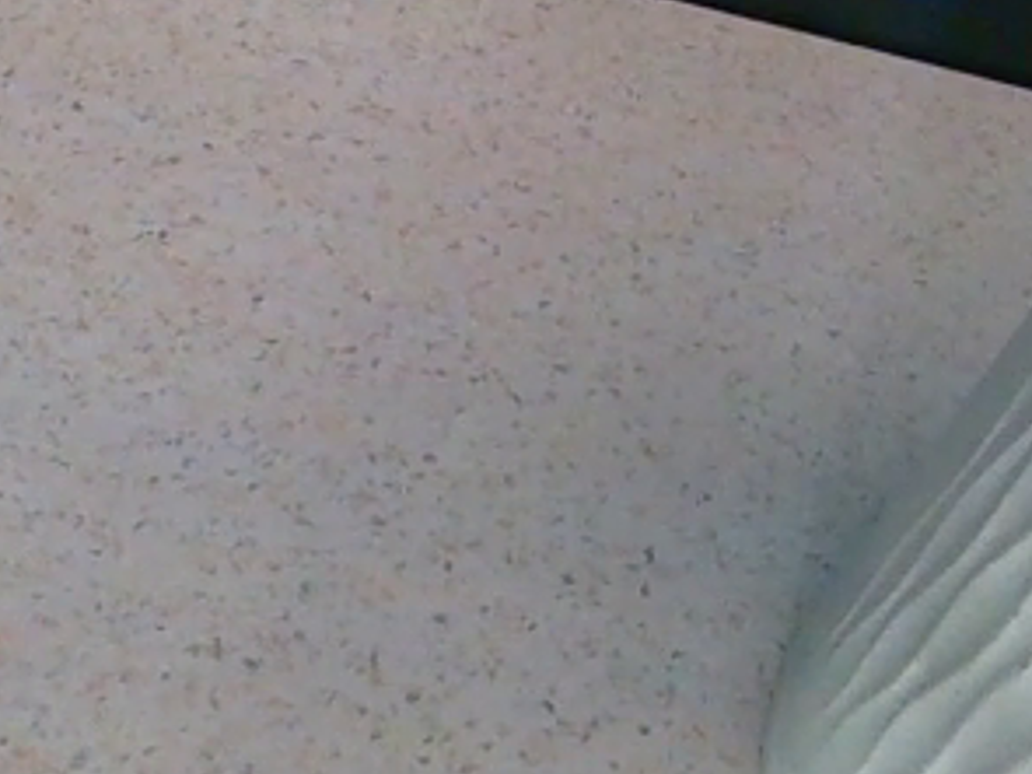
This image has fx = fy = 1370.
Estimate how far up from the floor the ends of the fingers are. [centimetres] 23.3 cm
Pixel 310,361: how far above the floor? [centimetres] 0.0 cm
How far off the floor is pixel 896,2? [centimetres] 2.1 cm
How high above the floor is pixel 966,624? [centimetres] 11.1 cm
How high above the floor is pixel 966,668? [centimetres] 10.7 cm
